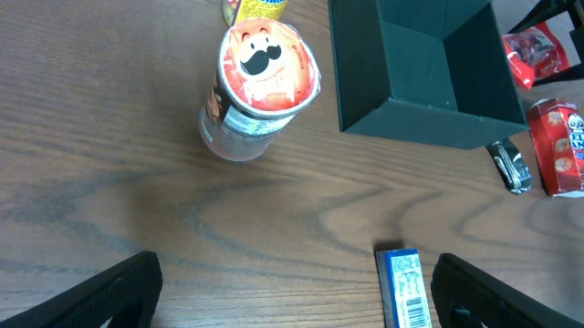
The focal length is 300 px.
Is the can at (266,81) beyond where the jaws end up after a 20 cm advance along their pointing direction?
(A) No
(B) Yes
(A) No
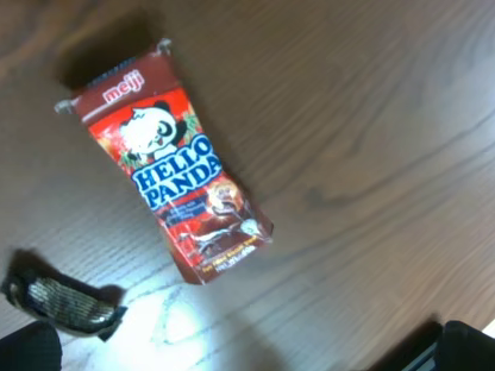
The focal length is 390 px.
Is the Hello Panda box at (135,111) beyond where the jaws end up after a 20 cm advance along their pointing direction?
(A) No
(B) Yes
(A) No
